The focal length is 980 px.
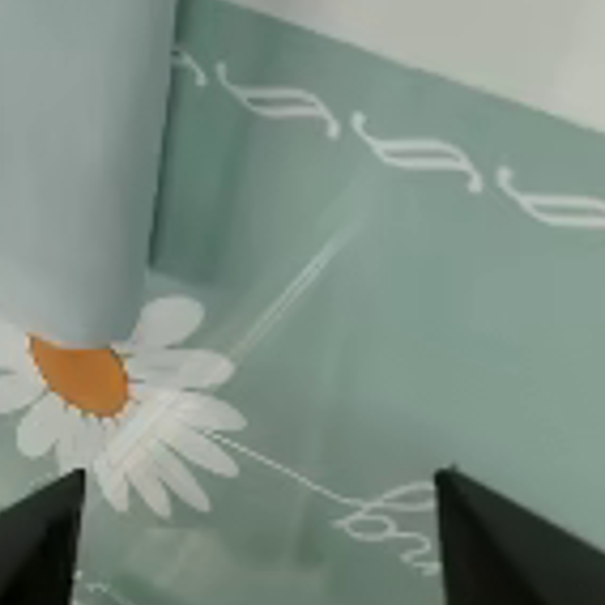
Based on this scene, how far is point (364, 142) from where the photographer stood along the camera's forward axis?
23.1 cm

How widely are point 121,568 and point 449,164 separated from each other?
0.778 feet

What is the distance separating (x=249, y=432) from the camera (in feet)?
0.999

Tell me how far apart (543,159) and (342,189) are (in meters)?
0.051

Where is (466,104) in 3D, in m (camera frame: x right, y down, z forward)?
(0.035, -0.043, 0.213)

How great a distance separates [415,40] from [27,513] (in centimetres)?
12.5

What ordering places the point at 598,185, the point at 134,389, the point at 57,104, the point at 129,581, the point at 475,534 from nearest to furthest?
the point at 475,534 → the point at 598,185 → the point at 57,104 → the point at 134,389 → the point at 129,581

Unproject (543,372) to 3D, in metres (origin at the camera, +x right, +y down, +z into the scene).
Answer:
(0.059, 0.017, 0.242)

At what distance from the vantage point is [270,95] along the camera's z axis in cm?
23.5

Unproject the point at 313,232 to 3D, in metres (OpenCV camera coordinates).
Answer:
(0.003, -0.018, 0.252)

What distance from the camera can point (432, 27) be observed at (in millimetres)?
207

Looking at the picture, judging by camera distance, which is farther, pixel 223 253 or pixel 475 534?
pixel 223 253

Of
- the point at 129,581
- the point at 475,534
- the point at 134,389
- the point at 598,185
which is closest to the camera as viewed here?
the point at 475,534

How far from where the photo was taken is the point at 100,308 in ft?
0.980

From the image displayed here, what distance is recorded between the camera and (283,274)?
0.264m

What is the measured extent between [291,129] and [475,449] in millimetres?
99

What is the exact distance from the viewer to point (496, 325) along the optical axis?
0.241 m

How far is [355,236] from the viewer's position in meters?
0.247

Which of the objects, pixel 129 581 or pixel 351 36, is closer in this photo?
pixel 351 36

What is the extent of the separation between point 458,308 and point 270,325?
0.057 meters

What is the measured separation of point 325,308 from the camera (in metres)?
0.263

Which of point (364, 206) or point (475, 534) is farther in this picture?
point (364, 206)

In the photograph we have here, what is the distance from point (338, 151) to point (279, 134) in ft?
0.052
